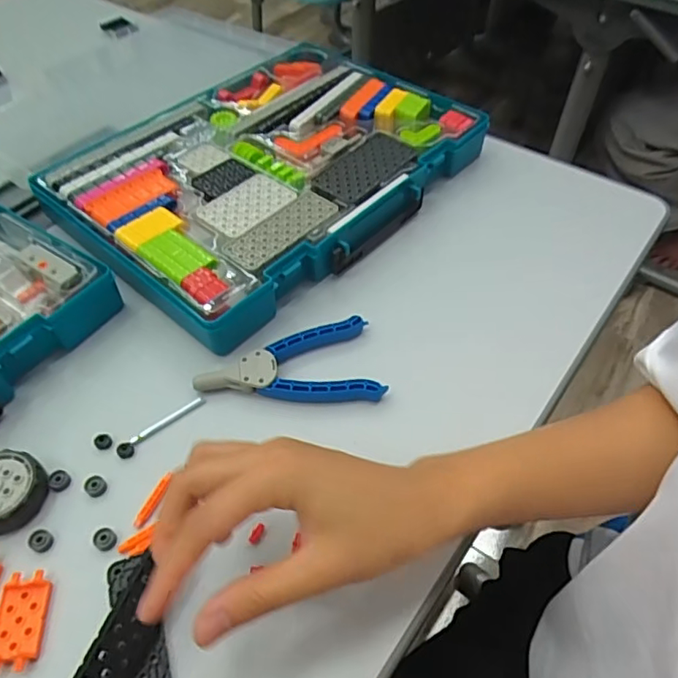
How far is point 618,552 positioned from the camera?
25.6 centimetres

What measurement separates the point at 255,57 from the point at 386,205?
13.81 inches

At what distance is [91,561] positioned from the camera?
323mm

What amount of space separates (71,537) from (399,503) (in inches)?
8.20

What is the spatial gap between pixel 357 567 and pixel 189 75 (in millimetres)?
727

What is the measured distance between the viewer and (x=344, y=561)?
0.24 metres

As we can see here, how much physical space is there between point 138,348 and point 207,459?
179mm

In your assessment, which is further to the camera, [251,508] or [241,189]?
[241,189]

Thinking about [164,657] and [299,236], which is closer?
[164,657]

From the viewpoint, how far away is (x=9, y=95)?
0.78 metres

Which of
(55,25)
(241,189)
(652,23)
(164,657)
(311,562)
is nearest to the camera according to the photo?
(311,562)

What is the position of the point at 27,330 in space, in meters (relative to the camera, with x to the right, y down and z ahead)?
(-0.217, -0.006, 0.385)

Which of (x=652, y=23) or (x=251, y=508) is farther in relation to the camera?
(x=652, y=23)

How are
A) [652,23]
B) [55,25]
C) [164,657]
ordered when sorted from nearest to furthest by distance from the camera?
[164,657]
[55,25]
[652,23]

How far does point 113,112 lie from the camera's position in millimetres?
819

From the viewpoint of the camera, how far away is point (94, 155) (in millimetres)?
510

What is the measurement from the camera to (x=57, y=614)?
307mm

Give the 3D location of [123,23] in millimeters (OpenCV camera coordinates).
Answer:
(-289, -422, 740)

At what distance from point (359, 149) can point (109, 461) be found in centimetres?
34.7

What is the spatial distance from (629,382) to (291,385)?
1016 mm

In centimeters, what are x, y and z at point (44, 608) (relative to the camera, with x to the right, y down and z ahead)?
(-16.4, 15.0, 30.8)

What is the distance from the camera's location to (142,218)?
0.45 m

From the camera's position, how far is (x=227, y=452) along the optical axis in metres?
0.28
